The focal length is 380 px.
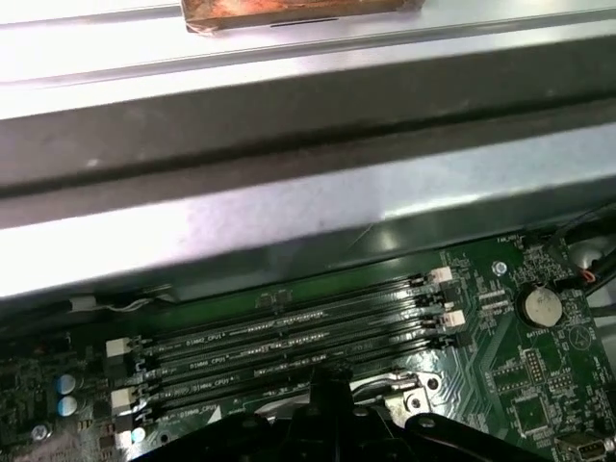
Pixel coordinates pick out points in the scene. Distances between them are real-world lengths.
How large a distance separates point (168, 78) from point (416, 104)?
0.720ft

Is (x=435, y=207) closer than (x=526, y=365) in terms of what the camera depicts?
Yes

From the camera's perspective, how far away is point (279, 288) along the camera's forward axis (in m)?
0.19

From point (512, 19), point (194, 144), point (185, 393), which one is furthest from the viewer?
point (512, 19)

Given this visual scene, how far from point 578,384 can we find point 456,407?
67 millimetres

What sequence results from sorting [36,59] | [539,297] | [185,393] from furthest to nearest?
1. [36,59]
2. [539,297]
3. [185,393]

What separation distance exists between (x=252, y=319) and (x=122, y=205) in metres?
0.15

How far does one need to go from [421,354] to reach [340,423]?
93 millimetres

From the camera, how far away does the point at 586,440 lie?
7.03 inches

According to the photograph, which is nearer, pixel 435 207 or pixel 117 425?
pixel 435 207

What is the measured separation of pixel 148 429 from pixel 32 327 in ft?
0.22

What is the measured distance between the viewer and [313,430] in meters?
0.10

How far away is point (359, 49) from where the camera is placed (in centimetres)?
24.5

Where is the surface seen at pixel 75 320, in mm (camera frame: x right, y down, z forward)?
(-101, 37, 165)

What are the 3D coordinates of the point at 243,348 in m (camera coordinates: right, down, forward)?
(-0.030, 0.053, 0.180)

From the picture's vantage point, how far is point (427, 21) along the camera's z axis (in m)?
0.25

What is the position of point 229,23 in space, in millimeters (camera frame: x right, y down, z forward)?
(-48, -132, 235)

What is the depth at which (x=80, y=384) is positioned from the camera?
0.557 ft

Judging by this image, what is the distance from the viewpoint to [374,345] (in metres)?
0.19

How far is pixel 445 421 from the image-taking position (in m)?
0.10

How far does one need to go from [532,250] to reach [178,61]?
0.23 meters

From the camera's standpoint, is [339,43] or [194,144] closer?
[194,144]

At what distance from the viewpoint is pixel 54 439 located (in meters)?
0.17
